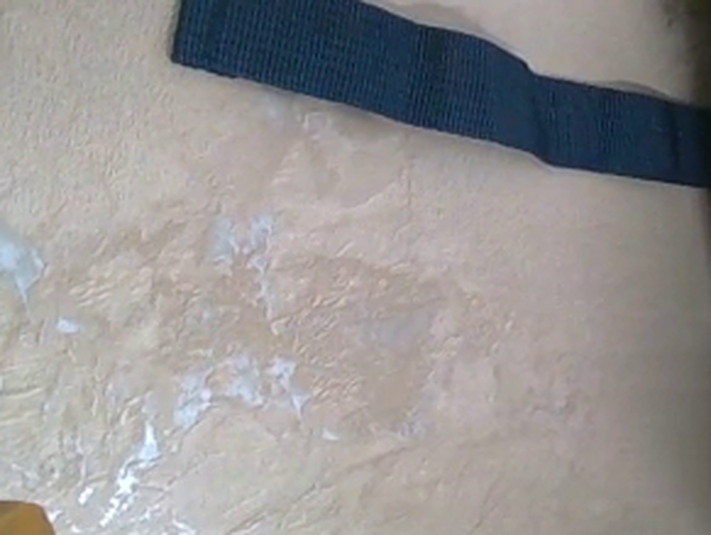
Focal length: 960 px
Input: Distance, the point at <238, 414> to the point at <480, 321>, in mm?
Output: 66 mm
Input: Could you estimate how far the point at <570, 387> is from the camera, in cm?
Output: 26.3 cm
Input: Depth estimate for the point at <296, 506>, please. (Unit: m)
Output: 0.230 m
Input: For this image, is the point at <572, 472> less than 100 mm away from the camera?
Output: no
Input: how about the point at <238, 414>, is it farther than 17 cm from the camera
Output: yes
